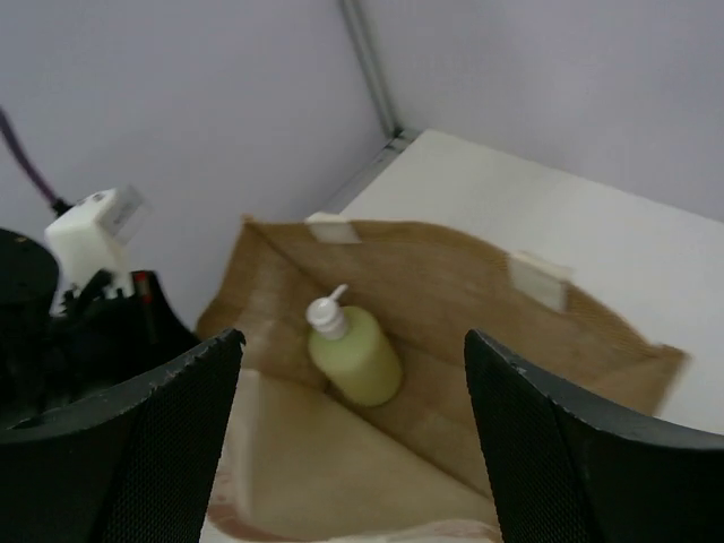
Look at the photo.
Prompt: Find the true width of the yellow-green bottle @ (360,364). A rough figure will do.
Response: 0.07 m.

Prompt: Depth estimate for the yellow-green bottle @ (360,364), please. A rough figure will do.
Response: 0.45 m.

